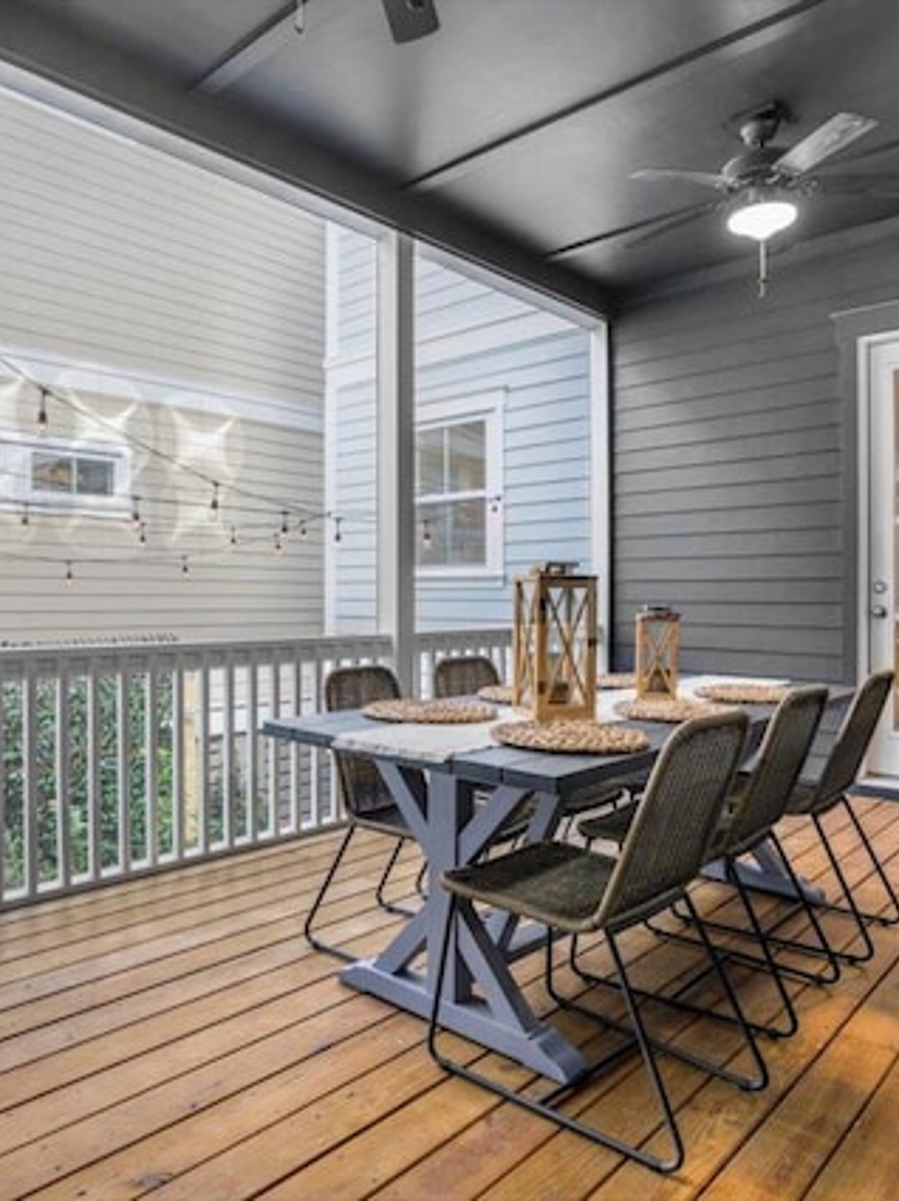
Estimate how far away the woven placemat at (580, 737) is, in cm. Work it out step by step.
Endpoints: (491, 734), (649, 740)
Real size ≈ 39.4 cm
Size in pixels = sqrt((649 - 491)^2 + (740 - 734)^2) = 158 px
Focal length ≈ 930 px
Depth = focal length * real size / size in pixels = 930 * 39.4 / 158 = 231.9 cm
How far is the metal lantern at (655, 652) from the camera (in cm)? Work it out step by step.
Endpoints: (658, 605), (656, 699)
Real size ≈ 31.8 cm
Size in pixels = sqrt((658 - 656)^2 + (699 - 605)^2) = 94 px
Depth = focal length * real size / size in pixels = 930 * 31.8 / 94 = 314.6 cm
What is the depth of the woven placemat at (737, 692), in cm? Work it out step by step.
Endpoints: (695, 692), (789, 692)
Real size ≈ 31.6 cm
Size in pixels = 789 - 695 = 94 px
Depth = focal length * real size / size in pixels = 930 * 31.6 / 94 = 312.6 cm
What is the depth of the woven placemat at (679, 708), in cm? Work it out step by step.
Endpoints: (615, 712), (730, 708)
Real size ≈ 35.4 cm
Size in pixels = sqrt((730 - 615)^2 + (712 - 708)^2) = 115 px
Depth = focal length * real size / size in pixels = 930 * 35.4 / 115 = 286.3 cm
